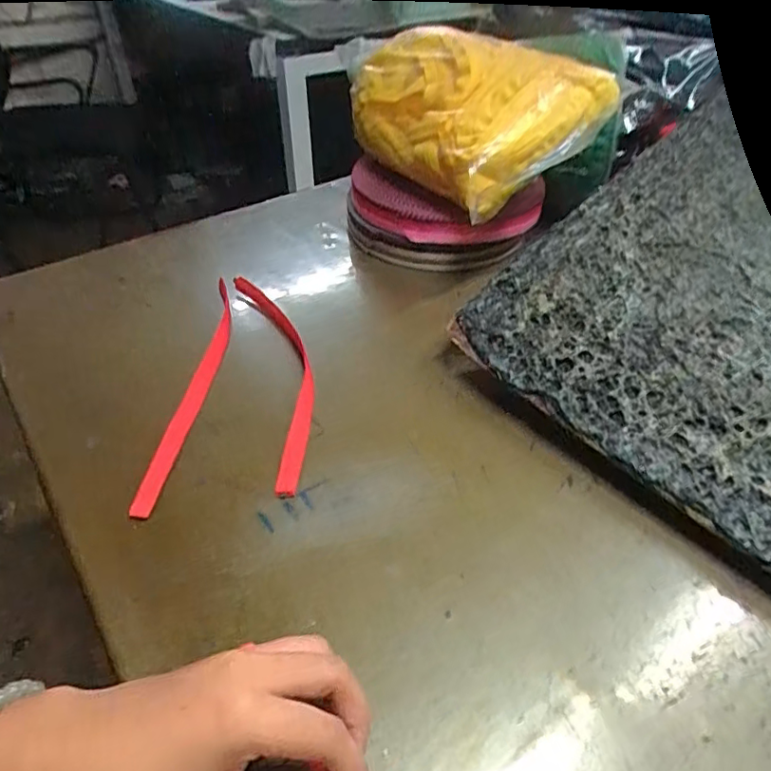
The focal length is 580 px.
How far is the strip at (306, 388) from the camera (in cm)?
46.8
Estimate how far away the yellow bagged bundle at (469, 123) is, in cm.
55.6
